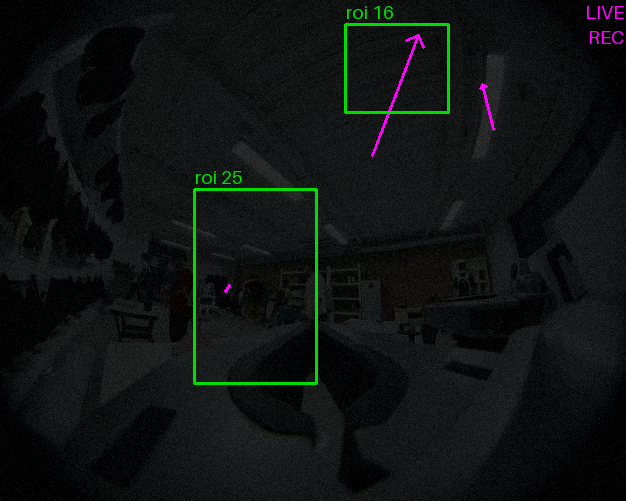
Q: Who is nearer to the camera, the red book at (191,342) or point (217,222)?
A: The red book at (191,342), it seems.
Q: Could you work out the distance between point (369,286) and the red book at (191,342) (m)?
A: Somewhere around 3.94 metres.
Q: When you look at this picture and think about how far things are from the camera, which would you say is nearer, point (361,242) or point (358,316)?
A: Point (358,316), it seems.
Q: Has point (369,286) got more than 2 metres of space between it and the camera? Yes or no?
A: yes
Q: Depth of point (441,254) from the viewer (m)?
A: Around 3.61 metres.
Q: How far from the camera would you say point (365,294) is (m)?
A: About 3.80 metres from the camera.
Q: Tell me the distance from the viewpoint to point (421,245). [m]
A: Somewhere near 3.84 metres.
